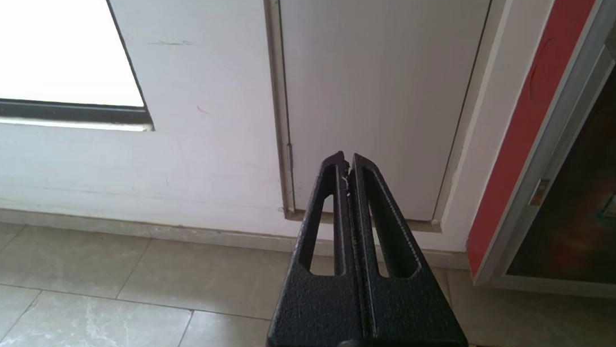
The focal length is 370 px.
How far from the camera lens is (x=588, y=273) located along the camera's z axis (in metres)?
1.064

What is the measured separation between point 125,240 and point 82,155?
1.322ft

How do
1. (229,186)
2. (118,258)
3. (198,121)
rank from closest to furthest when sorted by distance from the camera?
(198,121) < (229,186) < (118,258)

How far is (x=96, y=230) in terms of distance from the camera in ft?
5.146

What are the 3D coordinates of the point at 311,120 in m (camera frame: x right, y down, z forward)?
(0.012, -0.161, 1.124)

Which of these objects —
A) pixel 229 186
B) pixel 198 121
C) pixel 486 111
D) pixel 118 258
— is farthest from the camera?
pixel 118 258

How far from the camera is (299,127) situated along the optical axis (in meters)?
1.146

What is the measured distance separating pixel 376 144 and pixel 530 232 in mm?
494

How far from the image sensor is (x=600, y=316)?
3.999 ft

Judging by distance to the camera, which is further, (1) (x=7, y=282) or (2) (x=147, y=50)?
(1) (x=7, y=282)

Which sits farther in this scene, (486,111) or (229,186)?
(229,186)

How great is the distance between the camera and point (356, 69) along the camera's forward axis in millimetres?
1002

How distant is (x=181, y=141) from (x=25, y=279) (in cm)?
86.8

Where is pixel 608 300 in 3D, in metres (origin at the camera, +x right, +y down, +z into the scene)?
(1.054, 0.445, 1.256)

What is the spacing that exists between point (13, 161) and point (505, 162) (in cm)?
170.4

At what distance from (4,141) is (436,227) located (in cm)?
158.5

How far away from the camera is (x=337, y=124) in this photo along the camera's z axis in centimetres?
111.9

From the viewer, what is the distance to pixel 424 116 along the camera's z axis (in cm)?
106.0

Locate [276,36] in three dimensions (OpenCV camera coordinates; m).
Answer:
(-0.083, -0.361, 0.979)

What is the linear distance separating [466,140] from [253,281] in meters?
0.887

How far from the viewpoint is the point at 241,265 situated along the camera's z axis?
1423mm

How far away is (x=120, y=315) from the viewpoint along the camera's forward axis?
4.250ft

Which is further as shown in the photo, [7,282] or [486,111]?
[7,282]
